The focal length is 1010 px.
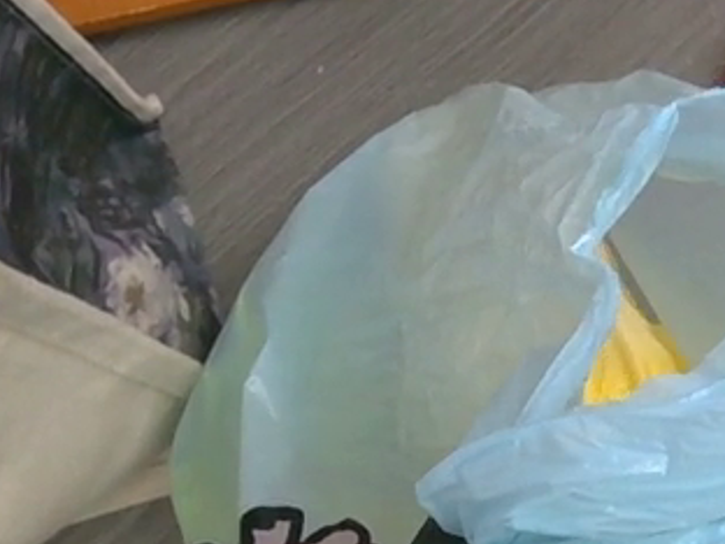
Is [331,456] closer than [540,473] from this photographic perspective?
No

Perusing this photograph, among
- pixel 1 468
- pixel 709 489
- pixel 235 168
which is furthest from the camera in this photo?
pixel 235 168

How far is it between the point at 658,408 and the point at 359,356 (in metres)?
0.198

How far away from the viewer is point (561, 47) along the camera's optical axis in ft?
1.478

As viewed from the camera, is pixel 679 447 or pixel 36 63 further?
pixel 36 63

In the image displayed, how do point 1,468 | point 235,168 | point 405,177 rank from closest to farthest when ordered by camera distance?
point 1,468, point 405,177, point 235,168

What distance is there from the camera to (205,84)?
0.444 metres

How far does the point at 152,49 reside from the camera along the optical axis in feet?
1.472

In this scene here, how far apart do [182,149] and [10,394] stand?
7.76 inches

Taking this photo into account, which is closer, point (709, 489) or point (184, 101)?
point (709, 489)

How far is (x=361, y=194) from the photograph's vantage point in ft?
1.108

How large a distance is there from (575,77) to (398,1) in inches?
3.33

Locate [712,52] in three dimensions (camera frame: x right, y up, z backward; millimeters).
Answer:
(160, 100, -450)

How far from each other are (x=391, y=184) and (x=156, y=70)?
0.153 m

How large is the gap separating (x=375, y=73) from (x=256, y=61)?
0.050 metres

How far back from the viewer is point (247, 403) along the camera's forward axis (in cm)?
28.5

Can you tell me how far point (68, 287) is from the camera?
1.165ft

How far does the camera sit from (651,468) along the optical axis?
9.6 centimetres

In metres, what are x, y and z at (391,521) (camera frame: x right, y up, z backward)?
(0.008, -0.064, -0.254)

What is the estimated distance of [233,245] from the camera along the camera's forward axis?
1.377 feet

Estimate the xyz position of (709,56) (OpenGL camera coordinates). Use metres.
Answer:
(0.158, 0.098, -0.449)

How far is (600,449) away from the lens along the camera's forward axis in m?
0.099

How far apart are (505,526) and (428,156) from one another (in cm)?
24.9
